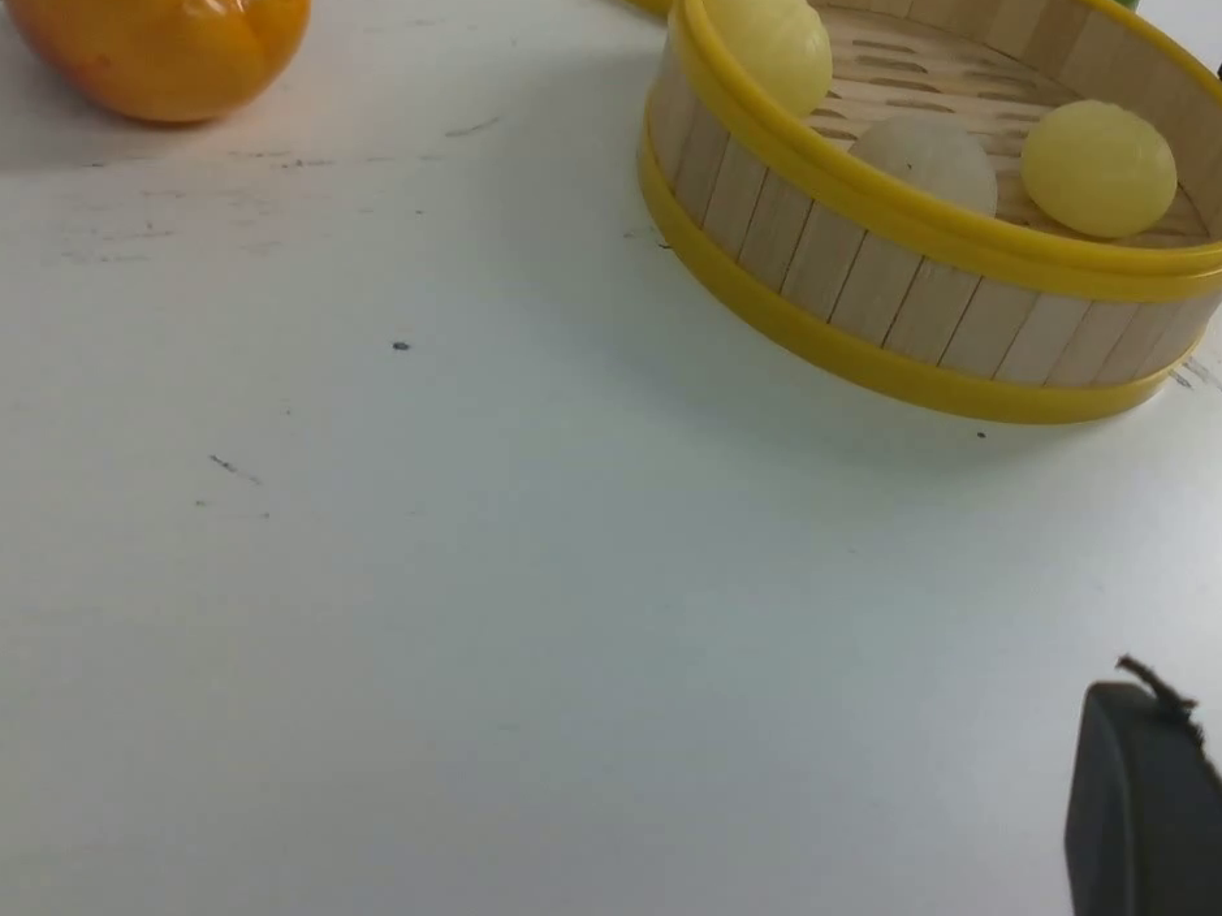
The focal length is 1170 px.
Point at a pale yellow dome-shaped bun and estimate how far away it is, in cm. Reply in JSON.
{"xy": [1097, 164], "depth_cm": 40.7}
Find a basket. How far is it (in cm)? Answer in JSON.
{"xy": [1000, 318], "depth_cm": 35.3}
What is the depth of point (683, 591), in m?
0.30
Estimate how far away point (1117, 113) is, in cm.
41.8
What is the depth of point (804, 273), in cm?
36.1
